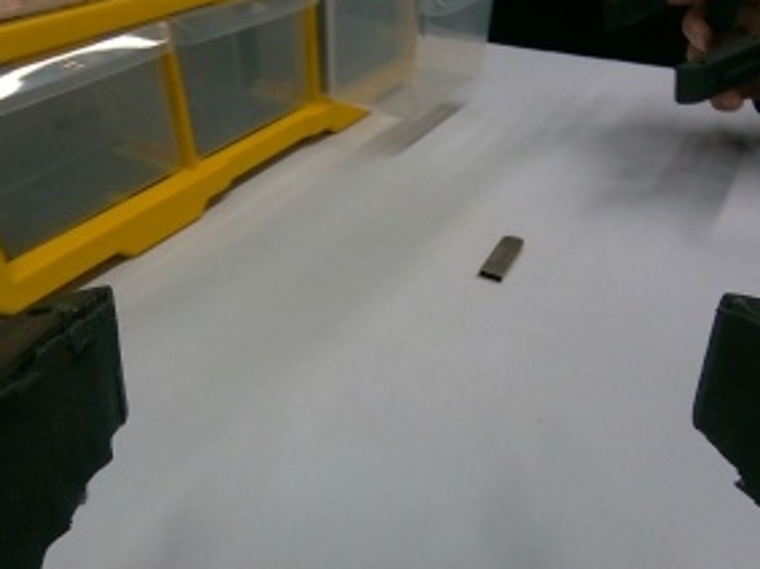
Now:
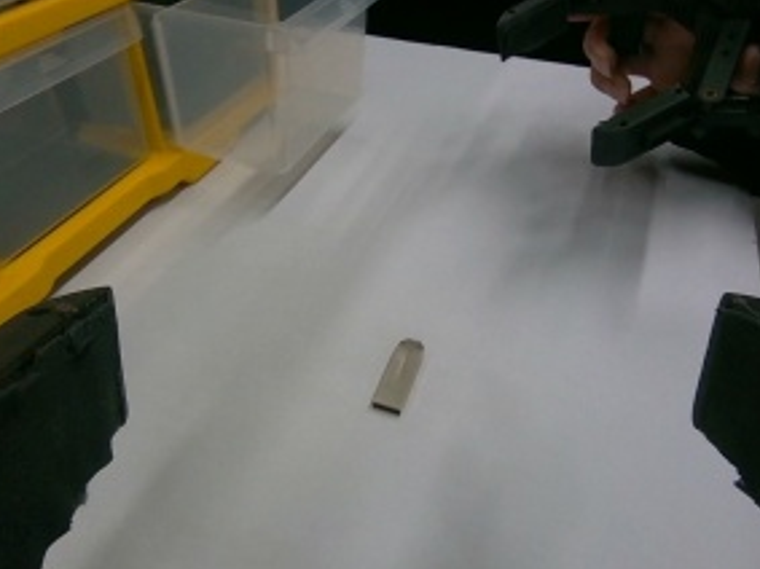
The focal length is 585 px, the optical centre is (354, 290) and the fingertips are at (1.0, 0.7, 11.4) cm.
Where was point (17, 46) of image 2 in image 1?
out of view
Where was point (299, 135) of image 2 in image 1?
[428, 97]
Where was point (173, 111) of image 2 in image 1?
[330, 67]
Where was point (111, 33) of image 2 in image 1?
out of view
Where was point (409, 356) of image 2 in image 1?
[511, 246]
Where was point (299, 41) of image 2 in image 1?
[438, 7]
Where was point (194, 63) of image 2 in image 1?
[354, 25]
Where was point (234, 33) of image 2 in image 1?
out of view
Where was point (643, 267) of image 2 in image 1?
[722, 209]
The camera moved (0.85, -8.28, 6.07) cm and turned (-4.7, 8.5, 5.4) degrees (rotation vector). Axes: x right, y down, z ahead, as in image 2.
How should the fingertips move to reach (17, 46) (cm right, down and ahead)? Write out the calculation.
Match in image 1: out of view, so can't triangulate
Depth by eye: about 23.1 cm
Right of the camera: about -13.5 cm
Down from the camera: about -9.7 cm
Offset = (right, down, depth) - fingertips = (-13.5, -9.7, 23.1) - (1.0, 0.7, 11.4) = (-14.5, -10.4, 11.7) cm
Between the fingers? no
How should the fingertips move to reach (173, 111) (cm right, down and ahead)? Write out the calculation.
Match in image 1: (330, 67)
Lens distortion: small
Without the rotation = (330, 67) rotated by (4.7, -8.5, -5.4) degrees = (215, 13)
Disparity in y = 13 - 111 = -98 px
Pixels from centre = 13 - 290 = -277 px
Depth = (focal length * move down - pixels from centre * move ahead) / disparity = (585 * (-8.28) - (-277) * 6.07) / (-98) = (-4843.8 - (-1681.39)) / (-98) = -3162.41 / (-98) = 32.3 cm
Right of the camera = (x - centre x) * depth / focal length = (173 - 354) * 32.3 / 585 = -10.0 cm
Down from the camera = (y - centre y) * depth / focal length = (111 - 290) * 32.3 / 585 = -9.9 cm
Offset = (right, down, depth) - fingertips = (-10.0, -9.9, 32.3) - (1.0, 0.7, 11.4) = (-11.0, -10.6, 20.9) cm
Between the fingers? no
